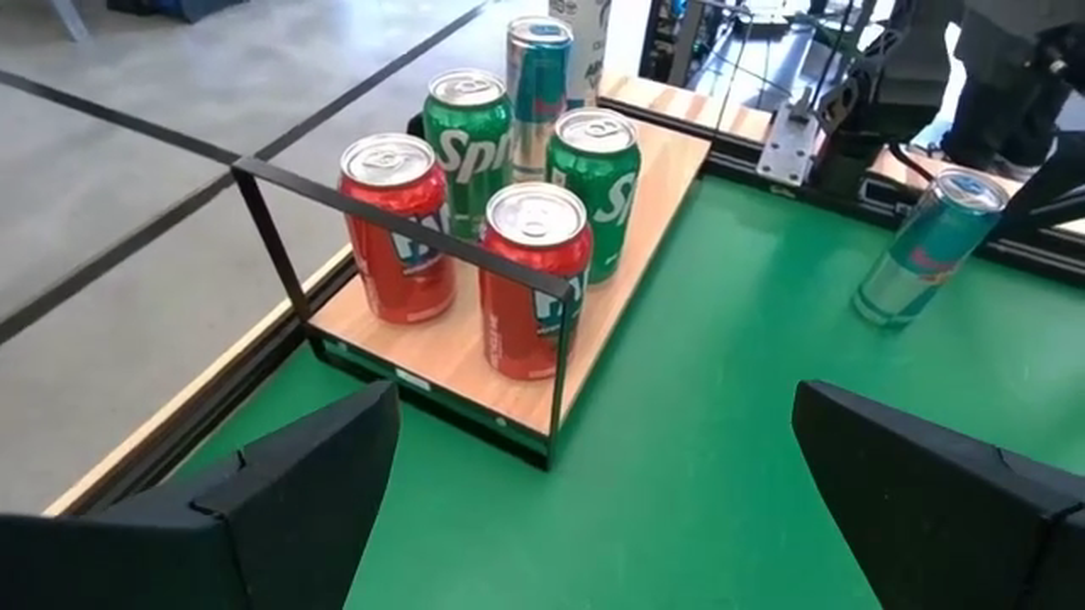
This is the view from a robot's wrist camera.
Any idea how far the green Sprite can at (594, 151) is from the white-and-blue can at (955, 217)?
[a] 49 cm
[b] 28 cm
[c] 16 cm
[d] 86 cm
[b] 28 cm

How far away from the viewer does the white-and-blue can at (955, 217) sit?
[a] 40 cm
[b] 85 cm
[a] 40 cm

What's the distance from my viewpoint to the green Sprite can at (594, 151)?
[a] 296 cm
[b] 146 cm
[c] 35 cm
[d] 72 cm
[c] 35 cm

How much jaw opening does the white-and-blue can at (955, 217) require?
[a] 5 cm
[b] 3 cm
[c] 2 cm
[a] 5 cm

How much does the white-and-blue can at (955, 217) measure along its longest side?
[a] 5 cm
[b] 9 cm
[c] 14 cm
[d] 3 cm
[c] 14 cm

